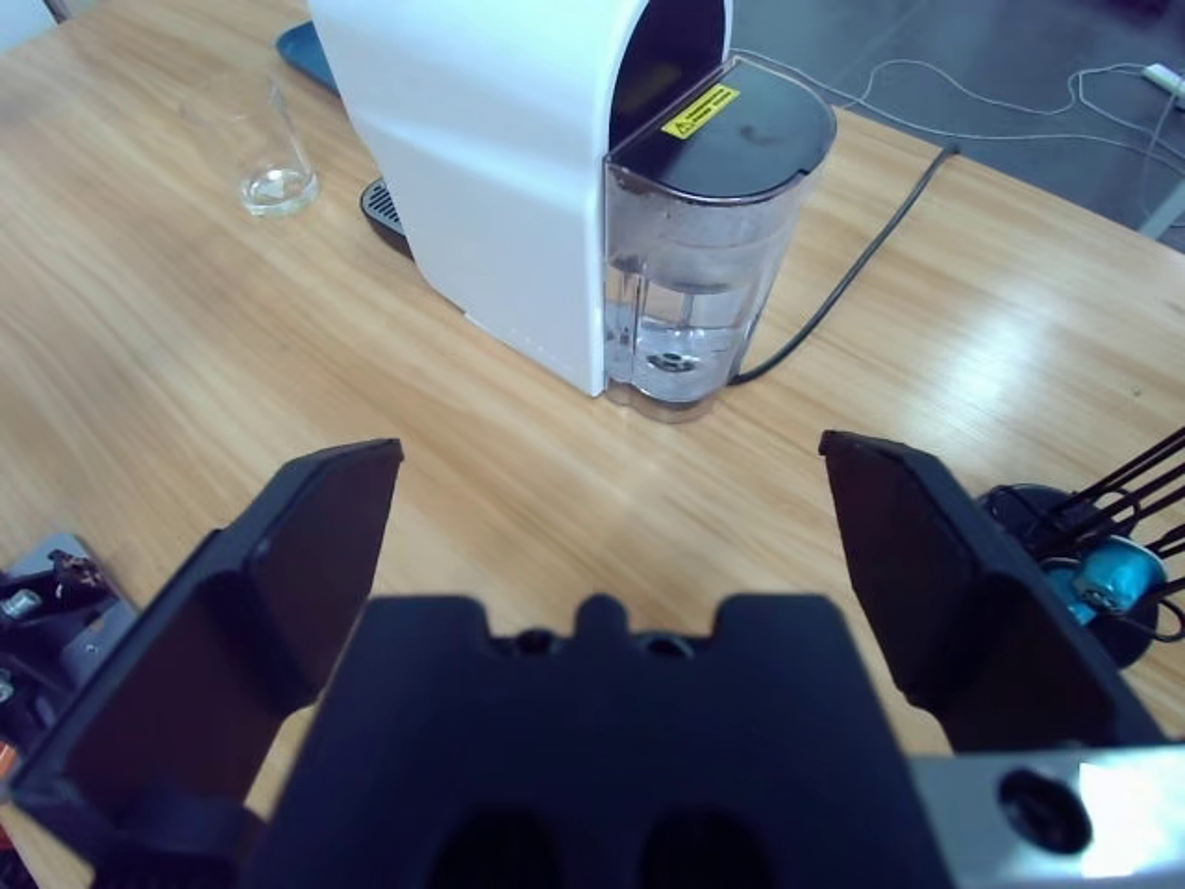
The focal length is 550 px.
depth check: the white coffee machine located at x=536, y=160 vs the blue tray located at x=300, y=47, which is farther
the blue tray
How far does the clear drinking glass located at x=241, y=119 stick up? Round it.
about 0.07 m
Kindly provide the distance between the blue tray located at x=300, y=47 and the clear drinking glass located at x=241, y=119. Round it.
about 0.28 m
